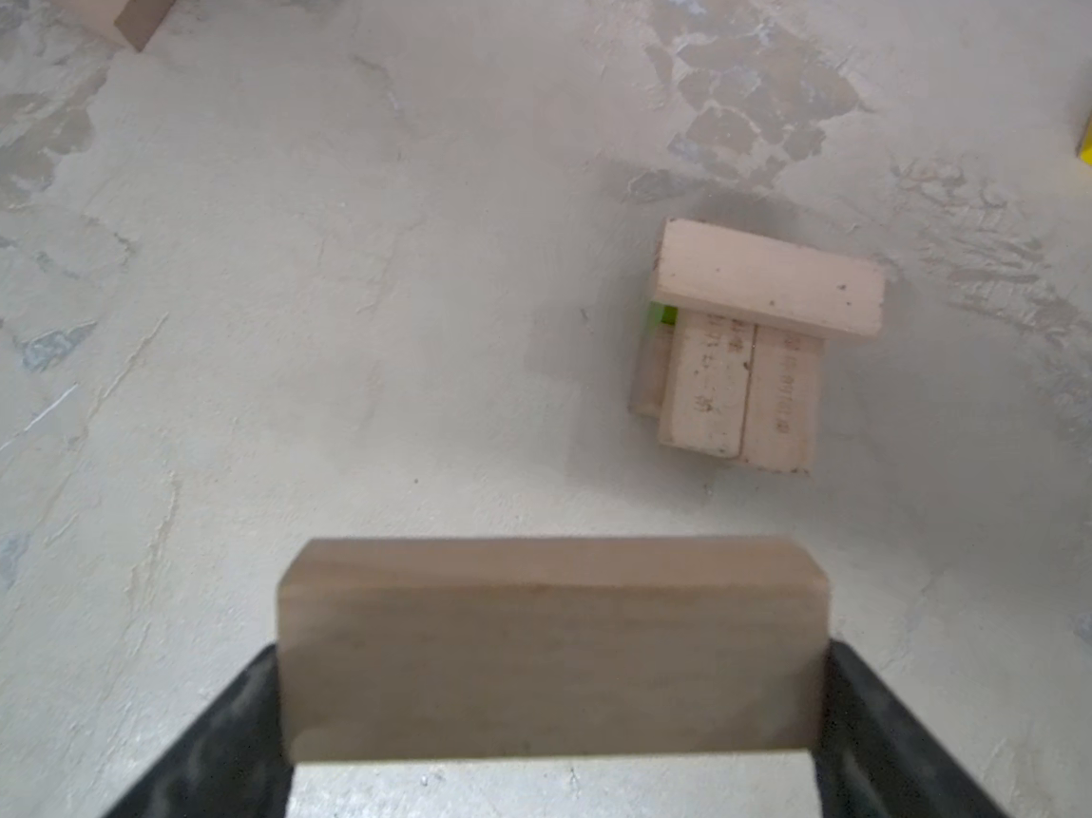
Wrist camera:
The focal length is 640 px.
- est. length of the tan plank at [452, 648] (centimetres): 7
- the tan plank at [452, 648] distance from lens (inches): 3
